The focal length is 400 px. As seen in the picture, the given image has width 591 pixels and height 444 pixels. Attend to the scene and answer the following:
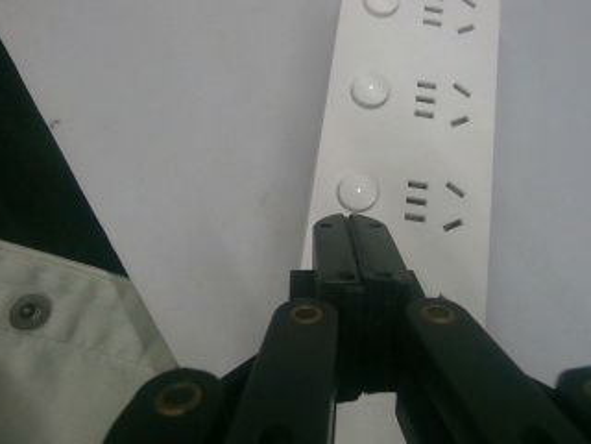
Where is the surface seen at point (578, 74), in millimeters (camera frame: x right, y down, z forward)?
(143, -74, 199)

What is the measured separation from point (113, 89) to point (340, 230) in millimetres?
143

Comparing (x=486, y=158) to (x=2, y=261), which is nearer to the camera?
(x=486, y=158)

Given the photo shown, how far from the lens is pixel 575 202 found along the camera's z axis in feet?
0.60

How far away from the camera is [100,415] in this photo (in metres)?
0.18

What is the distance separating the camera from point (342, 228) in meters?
0.11

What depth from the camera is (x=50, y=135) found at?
18.9cm

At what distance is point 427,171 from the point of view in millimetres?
150

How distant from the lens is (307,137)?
186 millimetres

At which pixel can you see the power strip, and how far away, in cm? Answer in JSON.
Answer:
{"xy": [427, 139], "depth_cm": 15.3}

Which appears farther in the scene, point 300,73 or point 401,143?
point 300,73

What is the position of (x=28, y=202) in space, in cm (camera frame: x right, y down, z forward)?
(-12.7, -0.9, 19.2)

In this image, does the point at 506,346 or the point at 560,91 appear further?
the point at 560,91

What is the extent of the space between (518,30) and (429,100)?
0.303 ft

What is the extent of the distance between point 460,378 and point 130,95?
185mm

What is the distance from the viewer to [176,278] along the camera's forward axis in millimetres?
170

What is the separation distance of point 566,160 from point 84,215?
0.23m

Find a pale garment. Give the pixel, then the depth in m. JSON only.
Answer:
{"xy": [13, 313], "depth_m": 0.184}

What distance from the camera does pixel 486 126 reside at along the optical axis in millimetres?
155
